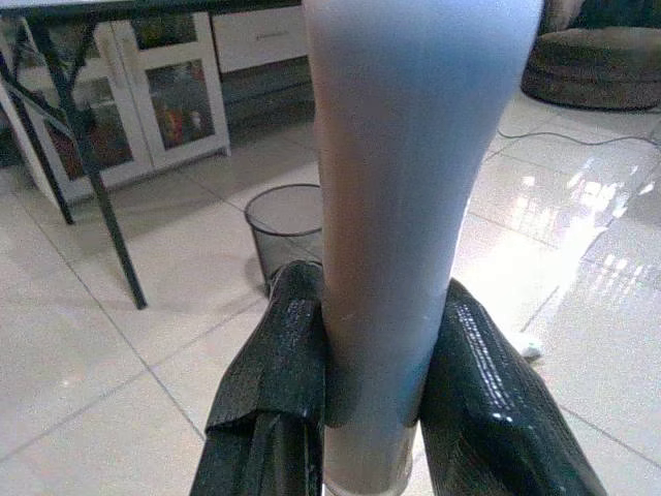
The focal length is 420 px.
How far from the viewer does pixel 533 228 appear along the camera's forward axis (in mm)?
1273

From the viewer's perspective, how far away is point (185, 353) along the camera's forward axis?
36.28 inches

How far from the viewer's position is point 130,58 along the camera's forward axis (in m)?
1.329

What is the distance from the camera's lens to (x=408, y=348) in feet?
0.215

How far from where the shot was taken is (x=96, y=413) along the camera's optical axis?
2.685ft

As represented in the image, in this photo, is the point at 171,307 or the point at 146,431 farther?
the point at 171,307

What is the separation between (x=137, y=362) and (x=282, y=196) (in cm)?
49.0

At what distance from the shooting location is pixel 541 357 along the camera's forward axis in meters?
0.859

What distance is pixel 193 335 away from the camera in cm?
96.3

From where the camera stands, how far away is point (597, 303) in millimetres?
1020

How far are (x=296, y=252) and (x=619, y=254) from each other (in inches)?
35.78

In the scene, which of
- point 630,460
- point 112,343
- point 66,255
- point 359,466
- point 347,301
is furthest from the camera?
point 66,255

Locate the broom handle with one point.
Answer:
[398, 196]

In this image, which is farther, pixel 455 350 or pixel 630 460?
pixel 630 460

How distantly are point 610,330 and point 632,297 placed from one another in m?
0.154

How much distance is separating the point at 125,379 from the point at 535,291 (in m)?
0.965

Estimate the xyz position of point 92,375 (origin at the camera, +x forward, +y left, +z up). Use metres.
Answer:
(0.884, 0.509, -0.265)

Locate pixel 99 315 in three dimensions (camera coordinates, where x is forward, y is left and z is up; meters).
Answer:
(1.018, 0.568, -0.160)
